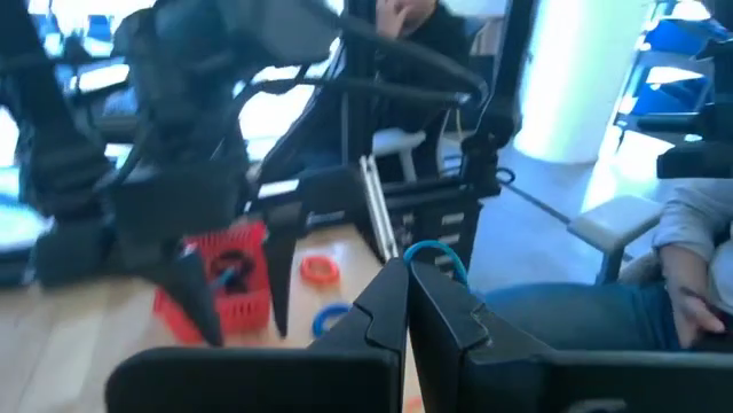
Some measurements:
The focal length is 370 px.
<question>Tell which is farther away: point (x=339, y=230) or point (x=353, y=383).</question>
<answer>point (x=339, y=230)</answer>
<question>Tell which is farther away: point (x=54, y=133) or point (x=589, y=127).</question>
<answer>point (x=589, y=127)</answer>
<question>Tell which is farther away: point (x=668, y=64) or point (x=576, y=59).</question>
<answer>point (x=668, y=64)</answer>
<question>How far is it from point (x=668, y=64) over to point (x=576, y=59)?</question>
<answer>1.08 m</answer>
<question>quick q: point (x=551, y=82) under 6 m from the cam?</question>
<answer>yep</answer>
<question>If you measured straight from point (x=339, y=230) to point (x=589, y=127) with a ruler, what would you get?</question>
<answer>2.79 m</answer>
